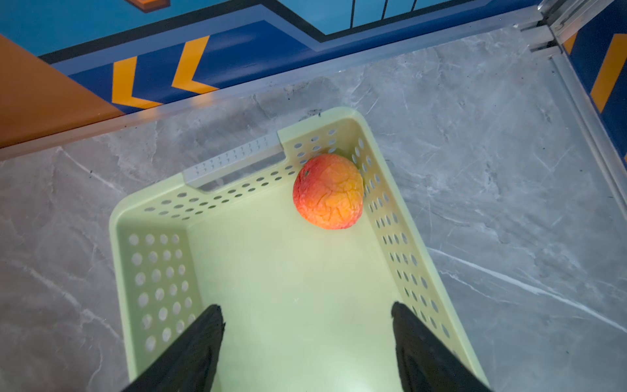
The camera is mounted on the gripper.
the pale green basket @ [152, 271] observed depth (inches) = 7.3
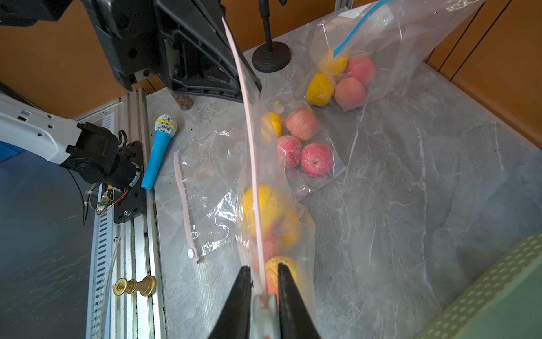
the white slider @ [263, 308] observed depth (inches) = 3.0
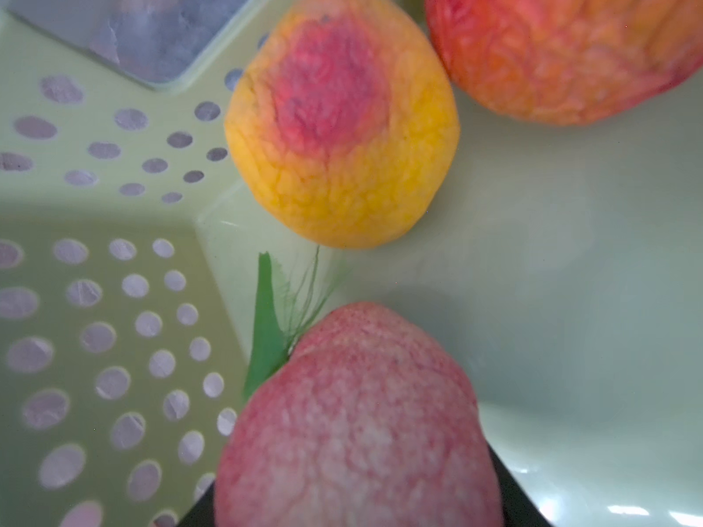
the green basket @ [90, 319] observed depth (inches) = 3.9
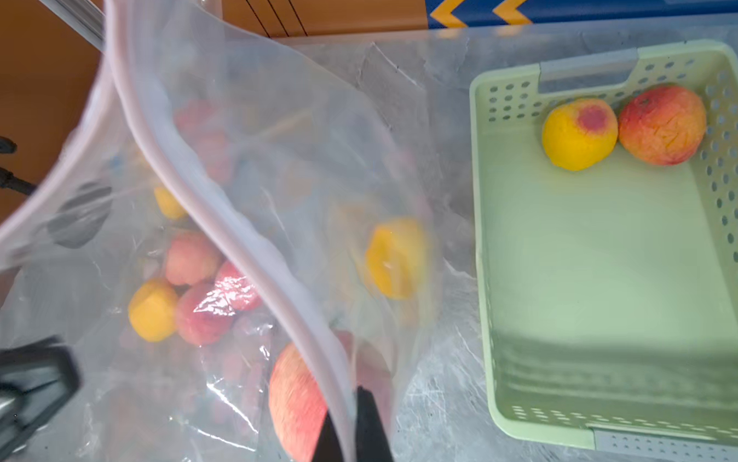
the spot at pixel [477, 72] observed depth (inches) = 18.2
